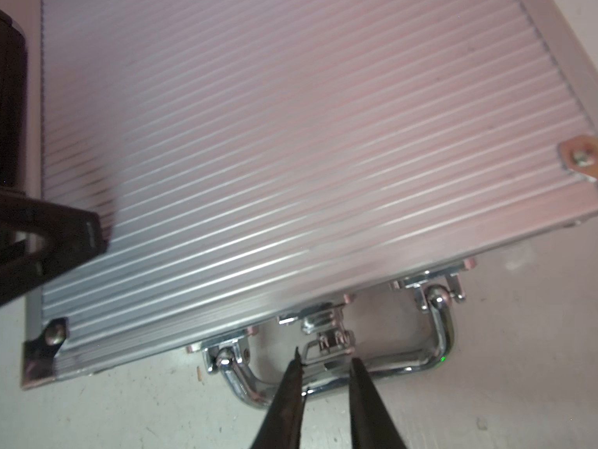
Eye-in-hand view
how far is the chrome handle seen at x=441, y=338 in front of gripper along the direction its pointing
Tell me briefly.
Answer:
Roughly 2.7 cm ahead of the tips.
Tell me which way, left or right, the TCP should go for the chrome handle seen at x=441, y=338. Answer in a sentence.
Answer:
I'd say right.
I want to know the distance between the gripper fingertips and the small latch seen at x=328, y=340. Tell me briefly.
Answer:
1.4 cm from the fingertips.
